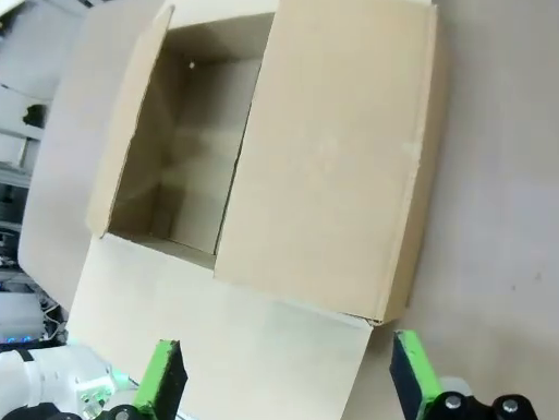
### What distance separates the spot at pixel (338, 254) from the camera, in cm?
It's roughly 26.0 cm from the lens.

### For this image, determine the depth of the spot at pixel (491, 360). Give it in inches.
I'd estimate 11.7 in.

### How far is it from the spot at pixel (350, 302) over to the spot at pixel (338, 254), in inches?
Around 1.3 in, point to point.

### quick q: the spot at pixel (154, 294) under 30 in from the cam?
yes

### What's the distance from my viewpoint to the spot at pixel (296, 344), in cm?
Its depth is about 28.2 cm.

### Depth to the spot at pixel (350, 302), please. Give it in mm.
Maybe 256 mm.

